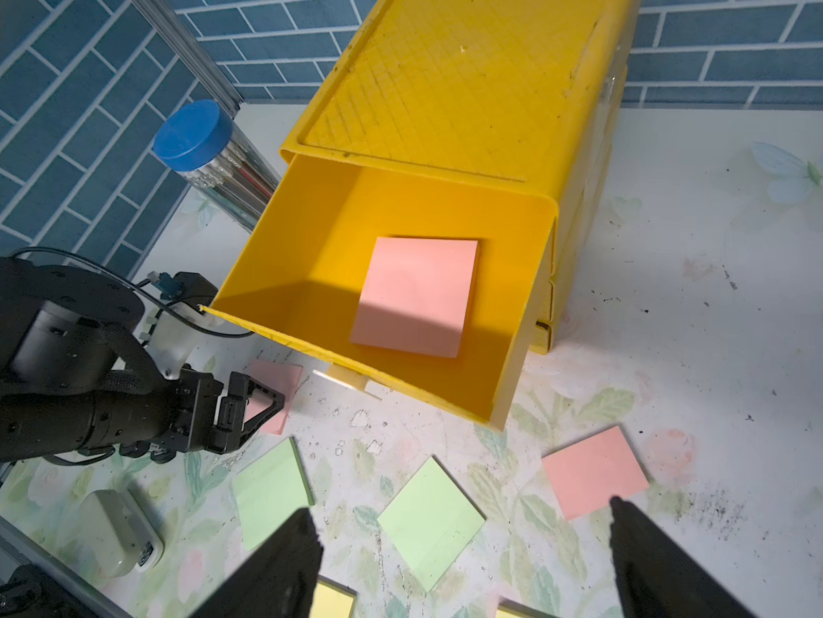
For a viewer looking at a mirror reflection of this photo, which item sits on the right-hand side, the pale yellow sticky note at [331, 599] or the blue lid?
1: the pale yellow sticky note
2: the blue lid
2
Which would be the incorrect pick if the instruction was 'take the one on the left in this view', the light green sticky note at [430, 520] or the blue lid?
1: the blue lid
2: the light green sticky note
2
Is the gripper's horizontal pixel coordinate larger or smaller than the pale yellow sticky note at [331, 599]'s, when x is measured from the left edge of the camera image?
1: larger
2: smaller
1
